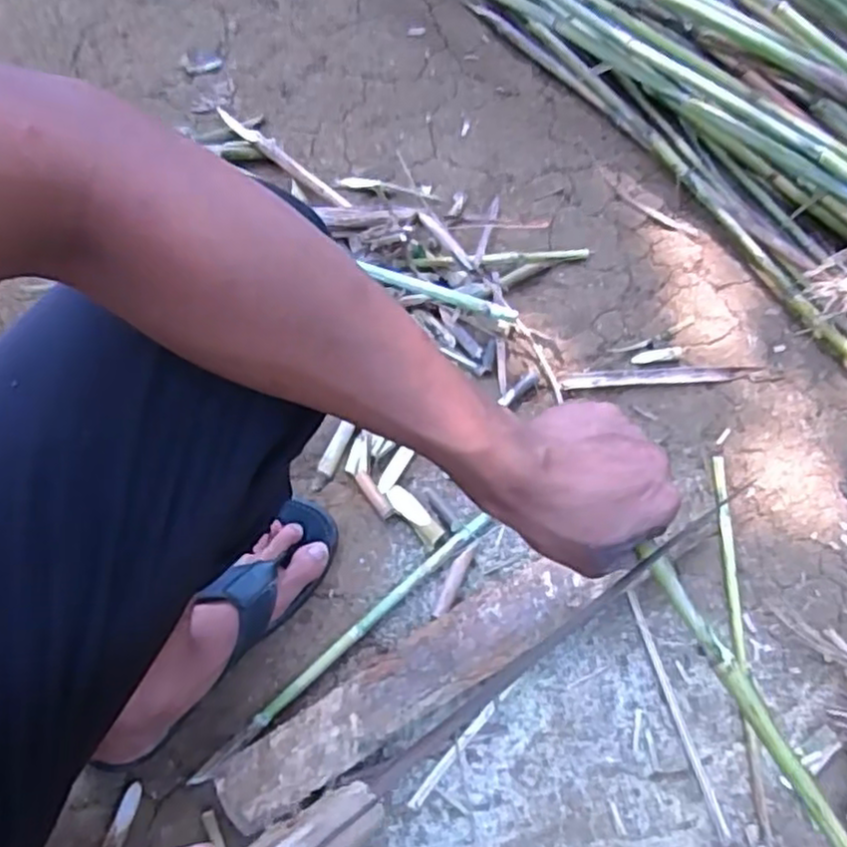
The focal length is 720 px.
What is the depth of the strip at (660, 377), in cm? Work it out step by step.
Edge pixels: (559, 381), (761, 371)
Real size ≈ 22.0 cm
Size in the image = √((761 − 559)² + (381 − 371)²) = 202 px
Depth = focal length × real size / size in the image = 720 × 22.0 / 202 = 78.4 cm
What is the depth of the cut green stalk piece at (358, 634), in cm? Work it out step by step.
Edge pixels: (252, 724), (489, 516)
Real size ≈ 29.7 cm
Size in the image = √((489 − 252)² + (724 − 516)²) = 315 px
Depth = focal length × real size / size in the image = 720 × 29.7 / 315 = 67.9 cm
